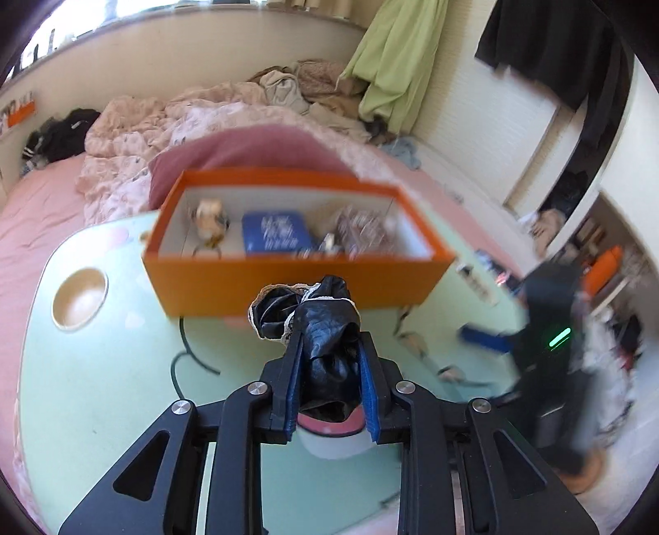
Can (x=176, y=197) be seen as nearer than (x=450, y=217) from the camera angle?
Yes

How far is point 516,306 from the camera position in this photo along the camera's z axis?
0.890 feet

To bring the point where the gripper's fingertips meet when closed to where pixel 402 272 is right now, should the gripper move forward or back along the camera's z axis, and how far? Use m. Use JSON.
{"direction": "forward", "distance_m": 0.050}

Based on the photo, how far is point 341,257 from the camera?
0.526 ft

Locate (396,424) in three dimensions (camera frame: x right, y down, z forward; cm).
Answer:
(2.0, 4.3, 6.3)

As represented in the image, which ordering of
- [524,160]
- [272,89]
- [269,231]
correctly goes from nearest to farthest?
[269,231] → [524,160] → [272,89]

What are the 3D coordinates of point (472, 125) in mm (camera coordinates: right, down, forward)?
(527, -549, 694)

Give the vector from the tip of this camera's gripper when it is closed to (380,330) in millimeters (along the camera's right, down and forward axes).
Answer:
(45, 11, 79)

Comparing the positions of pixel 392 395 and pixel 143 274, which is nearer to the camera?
pixel 392 395

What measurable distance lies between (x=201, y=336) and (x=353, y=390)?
0.423ft

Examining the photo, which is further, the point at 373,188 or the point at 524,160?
the point at 524,160

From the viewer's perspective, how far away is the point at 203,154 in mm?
322

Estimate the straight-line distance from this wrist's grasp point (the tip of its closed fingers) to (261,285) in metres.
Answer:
0.061

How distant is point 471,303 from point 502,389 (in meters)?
0.105

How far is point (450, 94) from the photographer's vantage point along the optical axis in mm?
713

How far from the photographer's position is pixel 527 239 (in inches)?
24.98

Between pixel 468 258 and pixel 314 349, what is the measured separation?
29.8 cm

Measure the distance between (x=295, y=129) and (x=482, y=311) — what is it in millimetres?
404

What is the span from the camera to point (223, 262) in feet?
0.457

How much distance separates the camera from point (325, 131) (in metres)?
0.784

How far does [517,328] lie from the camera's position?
0.244 meters

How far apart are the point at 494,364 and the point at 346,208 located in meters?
0.230

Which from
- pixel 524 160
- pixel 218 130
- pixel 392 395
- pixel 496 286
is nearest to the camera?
pixel 392 395

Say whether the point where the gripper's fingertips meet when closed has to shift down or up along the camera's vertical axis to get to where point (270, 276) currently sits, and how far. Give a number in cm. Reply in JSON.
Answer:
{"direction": "up", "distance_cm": 3.5}

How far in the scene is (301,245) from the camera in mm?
231

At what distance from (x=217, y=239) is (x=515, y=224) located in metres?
0.862

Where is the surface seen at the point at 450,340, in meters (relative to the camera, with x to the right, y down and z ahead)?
(0.117, 0.060, 0.216)
